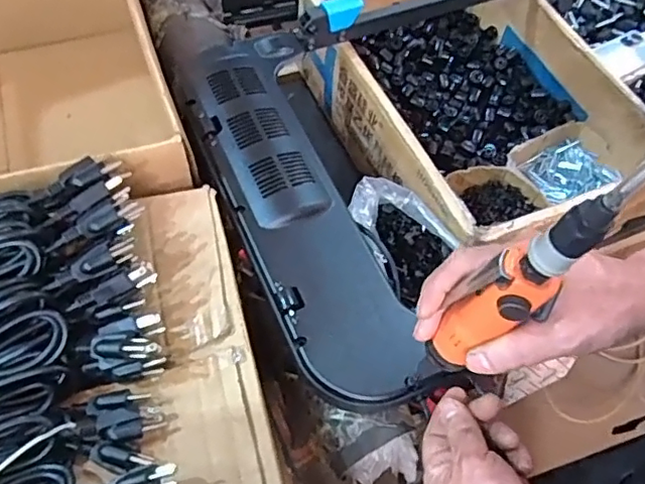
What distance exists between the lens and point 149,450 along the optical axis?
1.607 feet

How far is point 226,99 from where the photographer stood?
67.1 cm

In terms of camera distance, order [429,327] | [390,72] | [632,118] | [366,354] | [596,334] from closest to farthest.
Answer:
[596,334] < [429,327] < [366,354] < [632,118] < [390,72]

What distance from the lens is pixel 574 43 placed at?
854 millimetres

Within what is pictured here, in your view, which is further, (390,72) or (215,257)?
(390,72)

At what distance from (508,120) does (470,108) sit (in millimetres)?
64

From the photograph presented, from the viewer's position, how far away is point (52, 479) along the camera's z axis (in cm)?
46.4

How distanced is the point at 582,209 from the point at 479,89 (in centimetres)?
71.6

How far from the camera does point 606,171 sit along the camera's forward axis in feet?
2.887

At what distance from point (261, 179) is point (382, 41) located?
18.29 inches

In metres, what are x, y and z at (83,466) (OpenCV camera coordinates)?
(-0.198, 0.186, 0.482)

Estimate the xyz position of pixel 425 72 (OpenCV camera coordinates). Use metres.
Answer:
(0.172, -0.283, 0.972)

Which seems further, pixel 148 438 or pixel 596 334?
pixel 148 438

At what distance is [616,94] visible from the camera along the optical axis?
81.8 centimetres

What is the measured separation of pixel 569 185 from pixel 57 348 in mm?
741

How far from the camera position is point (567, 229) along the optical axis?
0.309m

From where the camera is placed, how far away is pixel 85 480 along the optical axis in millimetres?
477

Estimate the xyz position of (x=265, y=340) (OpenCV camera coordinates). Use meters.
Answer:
(-0.061, 0.106, 0.629)

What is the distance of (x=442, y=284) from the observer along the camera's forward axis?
0.398 meters

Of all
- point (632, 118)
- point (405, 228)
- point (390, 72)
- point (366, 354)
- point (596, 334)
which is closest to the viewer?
point (596, 334)

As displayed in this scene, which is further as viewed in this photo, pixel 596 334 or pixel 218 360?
pixel 218 360

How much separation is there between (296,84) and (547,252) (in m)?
0.784

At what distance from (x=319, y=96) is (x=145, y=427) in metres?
0.641
